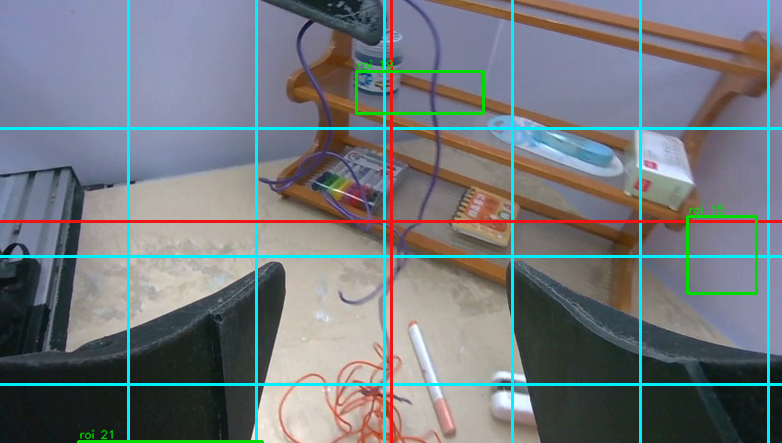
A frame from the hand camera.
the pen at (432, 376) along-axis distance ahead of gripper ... 5.4 centimetres
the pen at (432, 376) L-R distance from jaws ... right 3.6 centimetres
